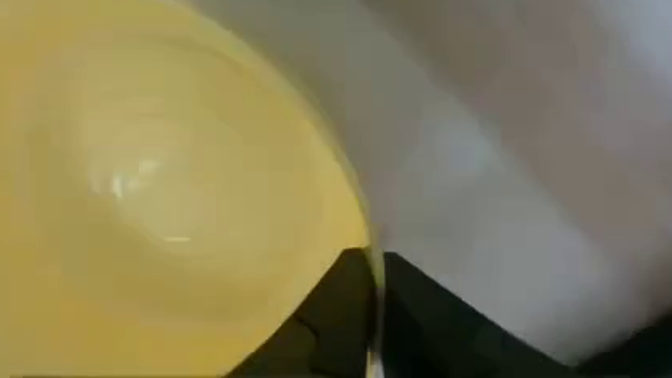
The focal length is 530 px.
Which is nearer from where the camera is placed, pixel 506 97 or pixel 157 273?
pixel 506 97

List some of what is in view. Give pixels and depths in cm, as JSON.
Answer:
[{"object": "yellow bowl", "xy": [79, 178], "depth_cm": 13.7}]

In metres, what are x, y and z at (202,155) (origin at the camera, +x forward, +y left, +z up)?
(0.133, 0.034, 0.008)

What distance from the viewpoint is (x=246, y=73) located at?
0.122 m

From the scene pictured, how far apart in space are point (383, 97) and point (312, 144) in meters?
0.021

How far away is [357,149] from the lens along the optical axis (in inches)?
5.09

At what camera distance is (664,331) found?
0.144 meters

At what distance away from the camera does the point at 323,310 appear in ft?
0.253

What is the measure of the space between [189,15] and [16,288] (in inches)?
3.36

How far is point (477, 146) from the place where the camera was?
4.99 inches

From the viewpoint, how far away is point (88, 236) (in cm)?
14.2

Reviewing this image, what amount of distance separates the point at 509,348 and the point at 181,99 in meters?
0.094

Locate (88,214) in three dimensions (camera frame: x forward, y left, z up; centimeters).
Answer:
(14.1, 6.7, -0.7)

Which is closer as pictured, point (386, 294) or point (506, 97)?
point (386, 294)

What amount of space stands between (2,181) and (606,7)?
14.9 cm

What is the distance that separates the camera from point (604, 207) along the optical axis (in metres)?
0.132

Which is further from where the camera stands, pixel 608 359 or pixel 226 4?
pixel 608 359

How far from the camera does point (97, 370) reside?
13.6 cm
